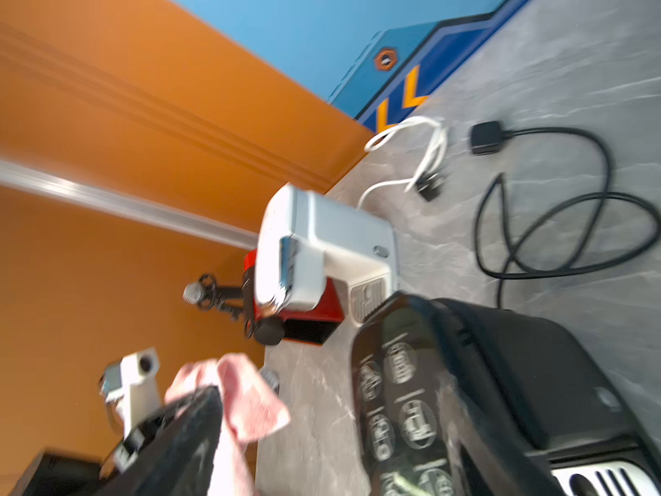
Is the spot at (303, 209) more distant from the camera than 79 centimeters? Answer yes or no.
No
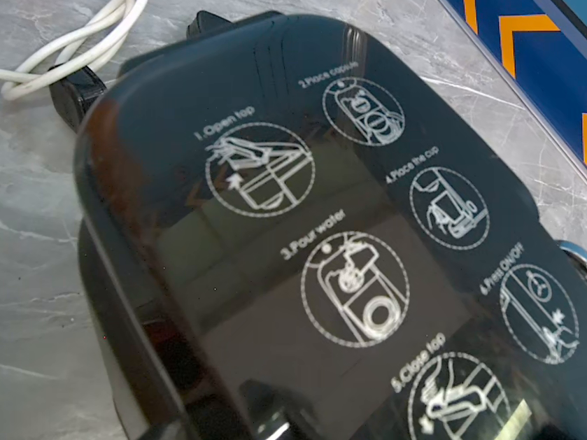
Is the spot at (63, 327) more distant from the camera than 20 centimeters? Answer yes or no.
Yes
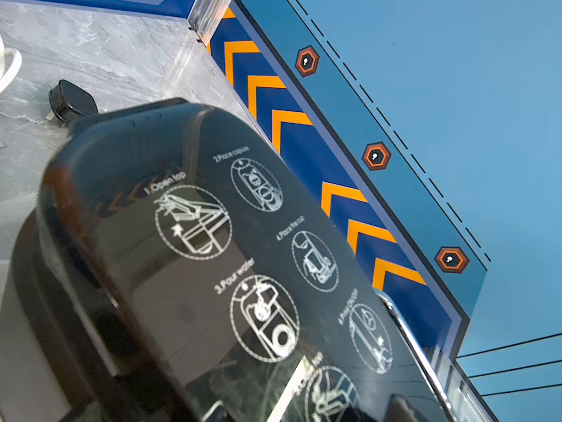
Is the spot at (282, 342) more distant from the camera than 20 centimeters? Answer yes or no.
No
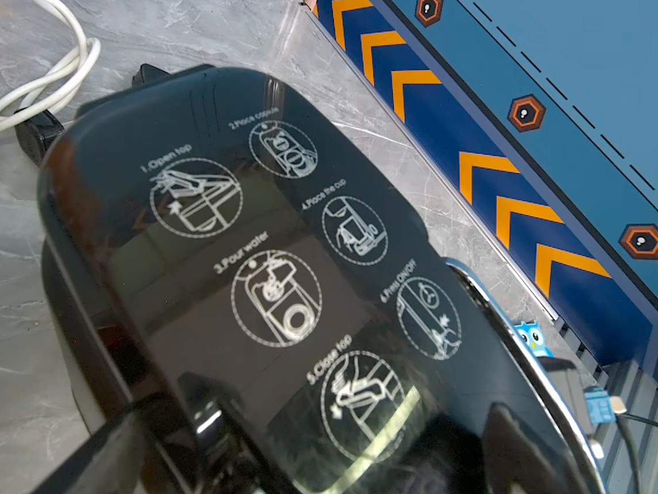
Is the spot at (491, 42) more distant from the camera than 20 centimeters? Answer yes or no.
Yes
